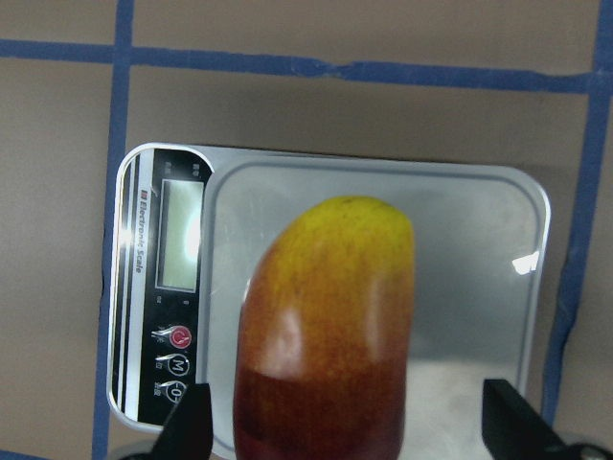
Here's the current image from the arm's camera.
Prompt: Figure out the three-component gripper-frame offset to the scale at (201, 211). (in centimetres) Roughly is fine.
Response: left by 7 cm, up by 6 cm, forward by 6 cm

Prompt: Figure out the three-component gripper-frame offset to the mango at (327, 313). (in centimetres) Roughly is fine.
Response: left by 1 cm, up by 3 cm, back by 1 cm

